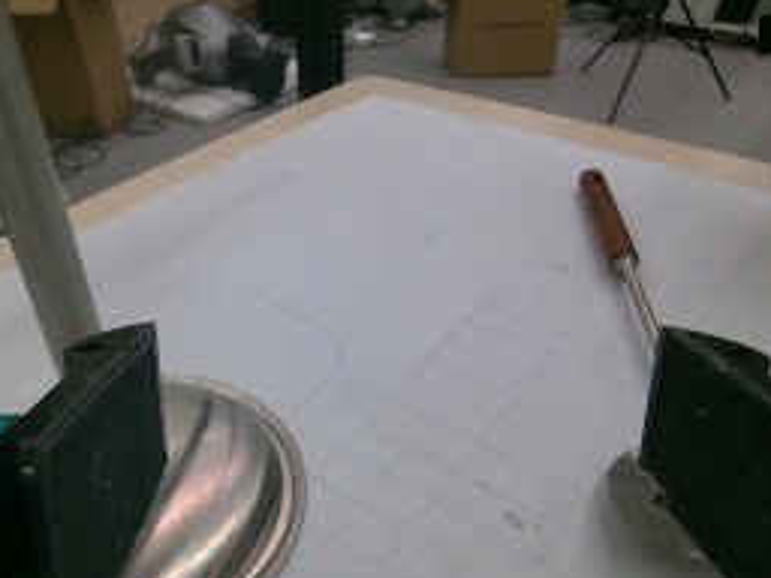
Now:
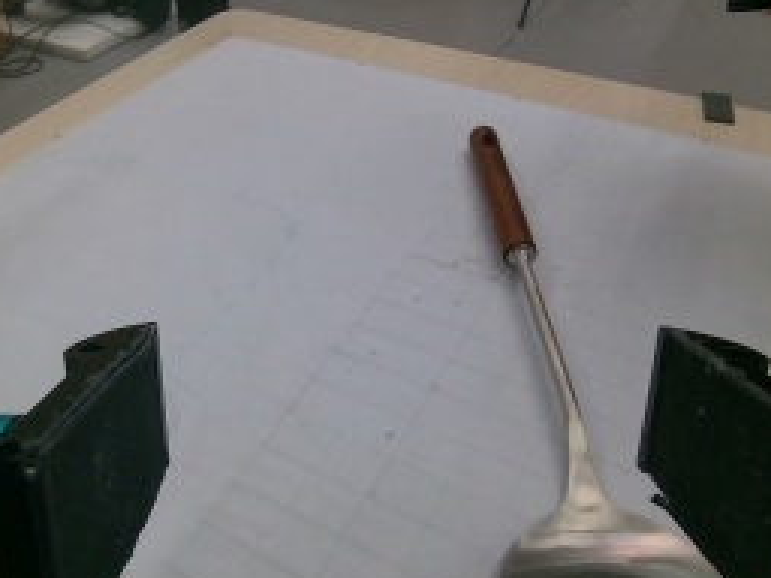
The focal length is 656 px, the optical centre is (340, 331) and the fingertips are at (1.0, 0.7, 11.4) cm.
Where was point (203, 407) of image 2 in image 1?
[363, 349]
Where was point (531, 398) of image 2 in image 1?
[632, 367]
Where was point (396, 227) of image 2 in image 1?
[516, 239]
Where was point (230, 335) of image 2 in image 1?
[381, 304]
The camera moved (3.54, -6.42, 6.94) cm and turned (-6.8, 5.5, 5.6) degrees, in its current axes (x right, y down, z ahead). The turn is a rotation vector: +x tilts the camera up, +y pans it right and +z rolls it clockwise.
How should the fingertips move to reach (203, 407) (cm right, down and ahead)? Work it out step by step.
In image 1: (363, 349)
Lens distortion: small
With the camera's turn undone = (363, 349) rotated by (6.8, -5.5, -5.6) degrees = (298, 272)
Parallax in y = 272 - 407 = -135 px
Pixels from centre = 272 - 331 = -59 px
Depth = (focal length × move down - pixels from centre × move ahead) / parallax = (656 × (-6.42) - (-59) × 6.94) / (-135) = (-4211.52 - (-409.46)) / (-135) = -3802.06 / (-135) = 28.2 cm
Right of the camera = (x - centre x) × depth / focal length = (203 - 340) × 28.2 / 656 = -5.9 cm
Down from the camera = (y - centre y) × depth / focal length = (407 - 331) × 28.2 / 656 = 3.3 cm
Offset = (right, down, depth) - fingertips = (-5.9, 3.3, 28.2) - (1.0, 0.7, 11.4) = (-6.9, 2.6, 16.8) cm
Would closing now pinch that exact spot? no
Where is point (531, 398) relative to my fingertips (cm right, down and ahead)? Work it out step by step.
In image 1: (632, 367)
Lens distortion: small
With the camera's turn undone = (632, 367) rotated by (6.8, -5.5, -5.6) degrees = (558, 265)
Parallax in y = 265 - 398 = -133 px
Pixels from centre = 265 - 331 = -66 px
Depth = (focal length × move down - pixels from centre × move ahead) / parallax = (656 × (-6.42) - (-66) × 6.94) / (-133) = (-4211.52 - (-458.04)) / (-133) = -3753.48 / (-133) = 28.2 cm
Right of the camera = (x - centre x) × depth / focal length = (531 - 340) × 28.2 / 656 = 8.2 cm
Down from the camera = (y - centre y) × depth / focal length = (398 - 331) × 28.2 / 656 = 2.9 cm
Offset = (right, down, depth) - fingertips = (8.2, 2.9, 28.2) - (1.0, 0.7, 11.4) = (7.2, 2.2, 16.8) cm
Would closing now pinch that exact spot? no
